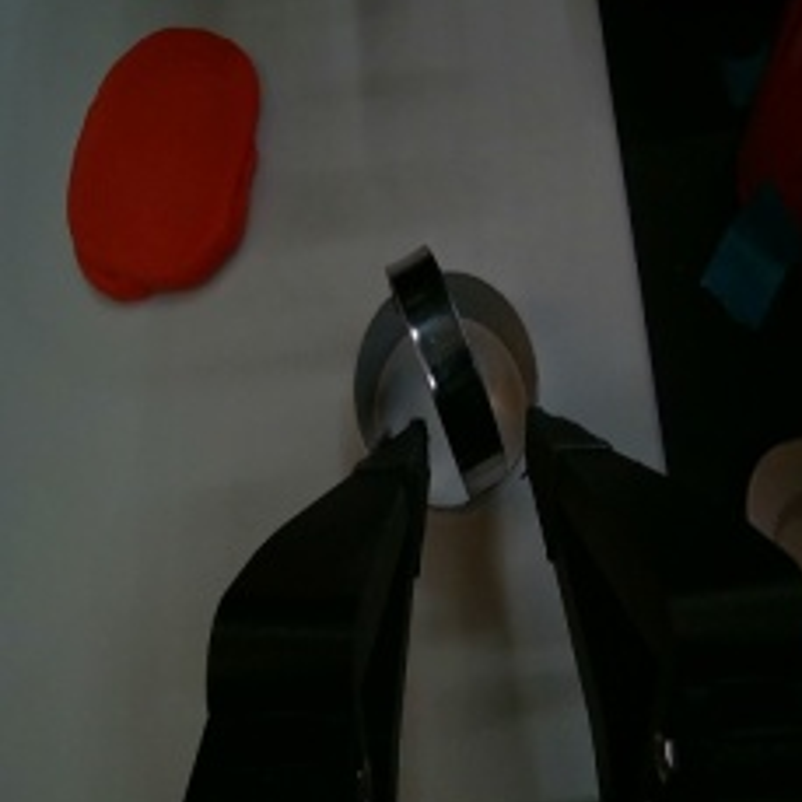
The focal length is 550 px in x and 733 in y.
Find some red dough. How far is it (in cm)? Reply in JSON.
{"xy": [166, 159], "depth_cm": 21.0}
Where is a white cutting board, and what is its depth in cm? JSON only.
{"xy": [211, 453], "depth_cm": 19.5}
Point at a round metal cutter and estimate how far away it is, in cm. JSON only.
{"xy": [450, 355], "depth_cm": 13.1}
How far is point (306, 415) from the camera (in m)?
0.196
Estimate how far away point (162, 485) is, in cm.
19.4
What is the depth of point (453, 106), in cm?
21.7
